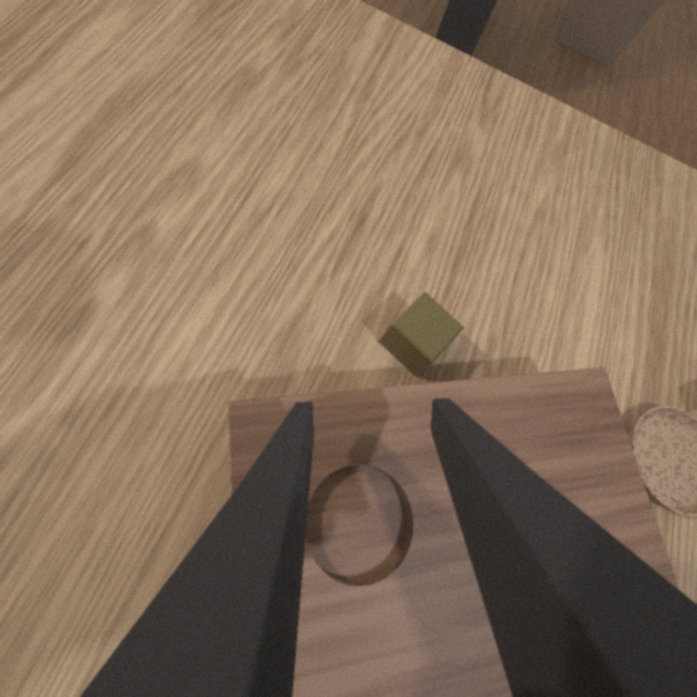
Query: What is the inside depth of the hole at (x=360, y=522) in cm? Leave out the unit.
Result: 0.8
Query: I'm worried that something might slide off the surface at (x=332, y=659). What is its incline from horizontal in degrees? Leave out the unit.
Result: 0
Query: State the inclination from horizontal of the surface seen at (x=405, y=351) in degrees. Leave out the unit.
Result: 90
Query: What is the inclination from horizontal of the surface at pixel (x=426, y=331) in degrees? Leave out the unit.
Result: 0
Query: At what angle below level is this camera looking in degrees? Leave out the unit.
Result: 68
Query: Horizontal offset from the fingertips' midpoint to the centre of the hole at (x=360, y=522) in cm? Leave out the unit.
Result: 3.9
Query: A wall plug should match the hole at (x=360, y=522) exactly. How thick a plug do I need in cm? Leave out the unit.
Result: 4.6
